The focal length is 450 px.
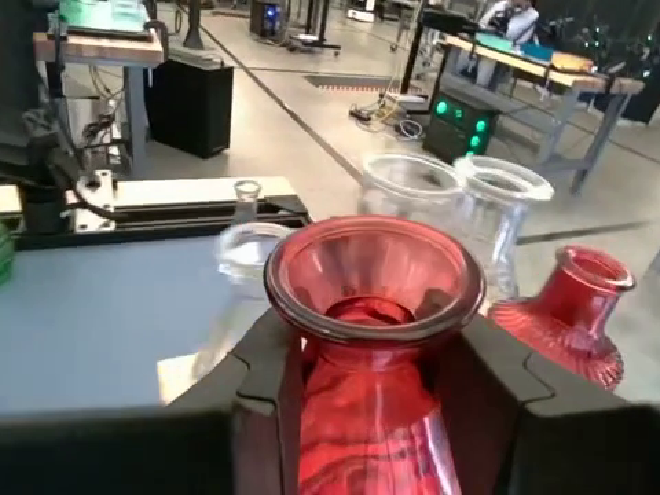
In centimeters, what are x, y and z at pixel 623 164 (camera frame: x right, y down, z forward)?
(273.1, -77.5, 419.9)

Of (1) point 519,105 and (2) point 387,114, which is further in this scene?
(2) point 387,114

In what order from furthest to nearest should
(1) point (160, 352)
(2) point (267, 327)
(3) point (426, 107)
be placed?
(3) point (426, 107)
(1) point (160, 352)
(2) point (267, 327)

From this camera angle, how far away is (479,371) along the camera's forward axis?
75mm

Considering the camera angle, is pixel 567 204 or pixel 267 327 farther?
pixel 567 204

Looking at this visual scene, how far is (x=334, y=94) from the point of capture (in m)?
4.640

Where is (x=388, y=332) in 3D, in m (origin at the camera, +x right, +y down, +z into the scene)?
(0.010, 0.015, 0.079)

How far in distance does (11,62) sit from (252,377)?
568 millimetres

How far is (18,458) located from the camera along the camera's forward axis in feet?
0.113

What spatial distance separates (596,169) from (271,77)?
327.7 cm

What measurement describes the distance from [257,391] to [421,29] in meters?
4.143

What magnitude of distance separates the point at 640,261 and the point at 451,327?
3132mm

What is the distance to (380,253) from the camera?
0.355 feet

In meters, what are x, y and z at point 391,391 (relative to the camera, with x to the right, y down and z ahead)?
(0.012, 0.028, 0.089)

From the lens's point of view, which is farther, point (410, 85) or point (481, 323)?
point (410, 85)

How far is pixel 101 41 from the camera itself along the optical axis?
1.624 m

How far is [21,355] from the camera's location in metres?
0.441

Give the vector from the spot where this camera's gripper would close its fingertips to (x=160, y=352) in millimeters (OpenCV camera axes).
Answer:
(-190, 95, 365)

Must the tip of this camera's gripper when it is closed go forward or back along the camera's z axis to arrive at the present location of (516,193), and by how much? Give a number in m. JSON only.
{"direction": "forward", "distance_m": 0.116}

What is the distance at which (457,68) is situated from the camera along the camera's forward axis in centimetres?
364.4

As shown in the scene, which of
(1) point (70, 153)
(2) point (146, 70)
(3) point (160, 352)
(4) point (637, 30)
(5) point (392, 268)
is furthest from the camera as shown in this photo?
(4) point (637, 30)

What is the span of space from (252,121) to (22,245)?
10.422 feet

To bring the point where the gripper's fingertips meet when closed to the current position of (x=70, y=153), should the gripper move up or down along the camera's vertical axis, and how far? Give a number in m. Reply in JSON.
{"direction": "up", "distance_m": 0.137}

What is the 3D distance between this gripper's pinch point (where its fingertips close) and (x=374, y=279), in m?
0.011

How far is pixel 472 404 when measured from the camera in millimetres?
79

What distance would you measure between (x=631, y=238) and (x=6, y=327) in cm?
334.5

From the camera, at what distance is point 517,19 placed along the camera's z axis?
3.376m
